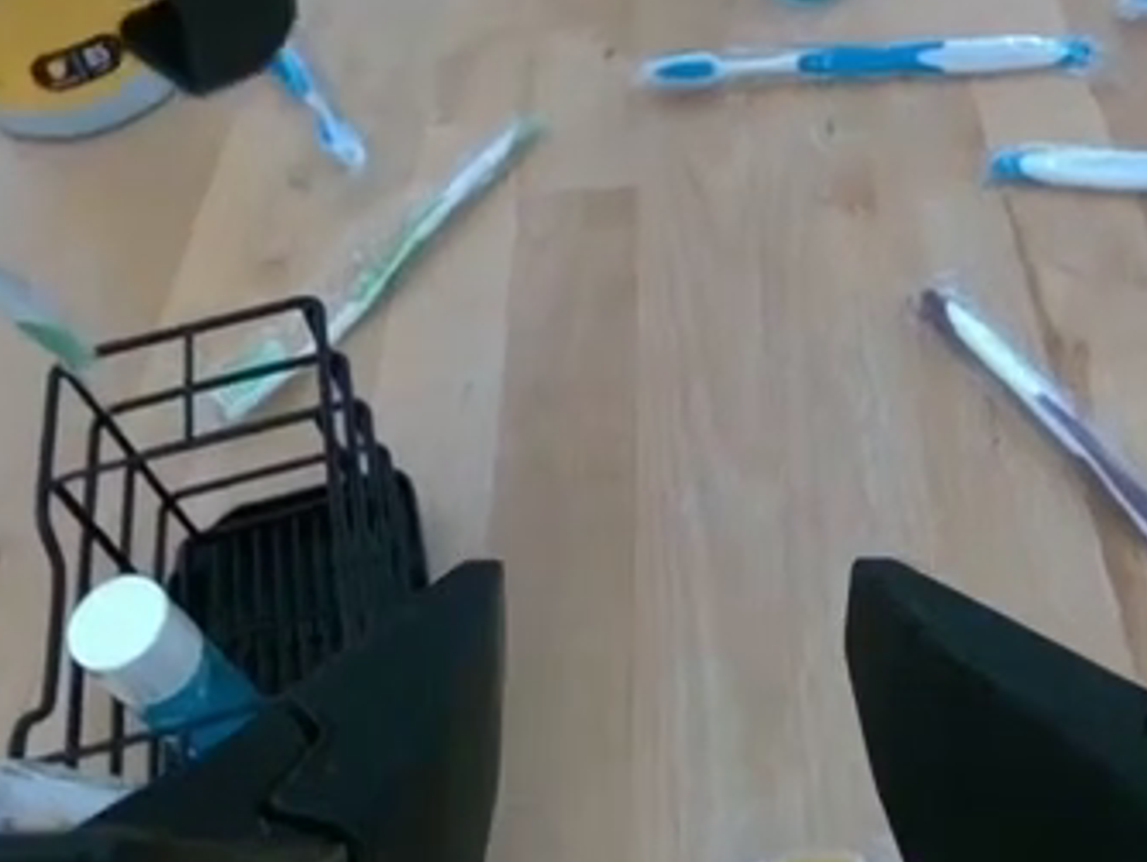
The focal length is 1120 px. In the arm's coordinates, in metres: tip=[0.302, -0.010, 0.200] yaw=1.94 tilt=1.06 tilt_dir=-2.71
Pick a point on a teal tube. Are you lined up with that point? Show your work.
Teal tube: pixel (145, 657)
Spot straight below the gripper: below the picture
Error right in the picture ~ -0.113 m
Error up in the picture ~ 0.055 m
Picture right, in the arm's axes = (cos(yaw), sin(yaw)) = (cos(1.94), sin(1.94)) = (-0.361, 0.933)
Picture up, in the arm's axes = (-sin(yaw), cos(yaw)) = (-0.933, -0.361)
Move = error right * picture right + error up * picture up = -0.113 * (-0.361, 0.933) + 0.055 * (-0.933, -0.361) = (-0.011, -0.125) m
Target = tip + move = (0.302, -0.010) + (-0.011, -0.125) = (0.291, -0.135) m
Length of the move = sqrt((-0.011)**2 + (-0.125)**2) = 0.125 m
Lined up (within 0.02 m)? 0.125 >= 0.02, so no
